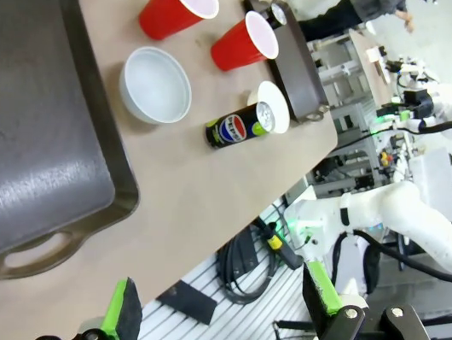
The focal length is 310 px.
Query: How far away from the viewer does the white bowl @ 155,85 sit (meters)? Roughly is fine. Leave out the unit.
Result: 0.46
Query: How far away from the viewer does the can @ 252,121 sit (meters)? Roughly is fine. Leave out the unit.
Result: 0.46
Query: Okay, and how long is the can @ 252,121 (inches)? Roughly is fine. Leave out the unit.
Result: 5
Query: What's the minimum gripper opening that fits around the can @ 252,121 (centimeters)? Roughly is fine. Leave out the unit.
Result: 5
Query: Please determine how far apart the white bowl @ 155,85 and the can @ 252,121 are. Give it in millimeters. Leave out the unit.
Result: 156
